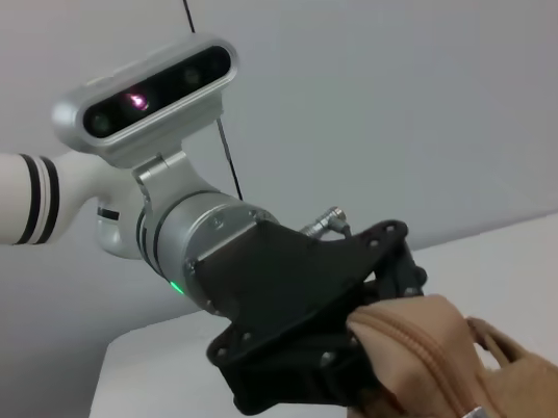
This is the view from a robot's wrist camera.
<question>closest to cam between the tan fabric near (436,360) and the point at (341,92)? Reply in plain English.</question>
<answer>That would be the tan fabric near (436,360).</answer>
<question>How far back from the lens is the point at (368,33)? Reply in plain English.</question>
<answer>Depth: 68 cm.</answer>
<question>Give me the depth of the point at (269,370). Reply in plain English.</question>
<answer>It's roughly 21 cm from the lens.</answer>
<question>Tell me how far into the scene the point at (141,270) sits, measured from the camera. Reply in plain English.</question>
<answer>Somewhere near 75 cm.</answer>
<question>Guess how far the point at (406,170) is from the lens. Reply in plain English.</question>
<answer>That's 74 cm.</answer>
